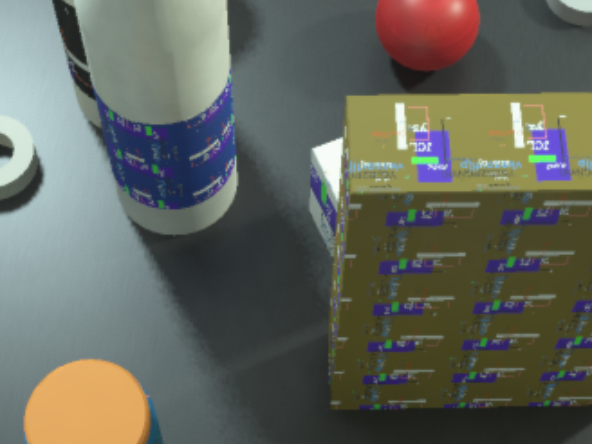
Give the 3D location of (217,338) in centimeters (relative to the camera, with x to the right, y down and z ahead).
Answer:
(-5.4, 8.0, 96.5)

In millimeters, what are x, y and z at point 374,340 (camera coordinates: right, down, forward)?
(47, 70, 831)

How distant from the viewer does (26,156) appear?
100.6 centimetres

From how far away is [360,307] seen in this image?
2.579 feet

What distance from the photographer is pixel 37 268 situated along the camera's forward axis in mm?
988

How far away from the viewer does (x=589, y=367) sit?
880 mm

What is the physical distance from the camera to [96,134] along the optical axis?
1.036 metres

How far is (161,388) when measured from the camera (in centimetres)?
94.8

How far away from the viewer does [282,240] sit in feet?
3.276

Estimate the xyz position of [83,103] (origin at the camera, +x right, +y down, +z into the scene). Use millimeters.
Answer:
(-155, -86, 1024)

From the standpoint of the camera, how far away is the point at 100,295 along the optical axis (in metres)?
0.979

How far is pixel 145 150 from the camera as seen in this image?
2.929 feet
